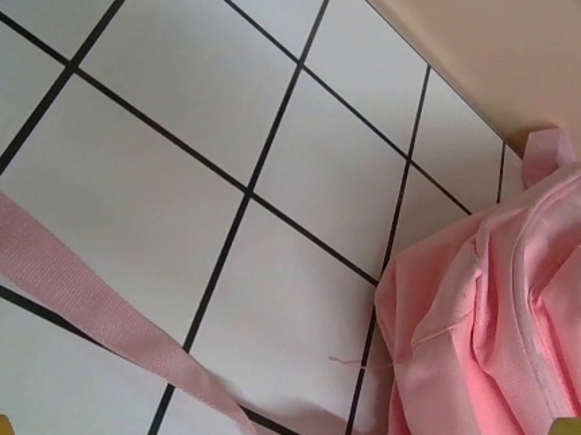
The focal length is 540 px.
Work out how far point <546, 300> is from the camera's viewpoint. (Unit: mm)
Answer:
245 mm.
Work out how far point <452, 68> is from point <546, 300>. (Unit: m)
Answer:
0.256 m.
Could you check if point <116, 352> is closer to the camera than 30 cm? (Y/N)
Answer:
Y.
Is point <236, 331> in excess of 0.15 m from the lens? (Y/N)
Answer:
Y.
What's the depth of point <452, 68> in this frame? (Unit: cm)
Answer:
44.5 cm.
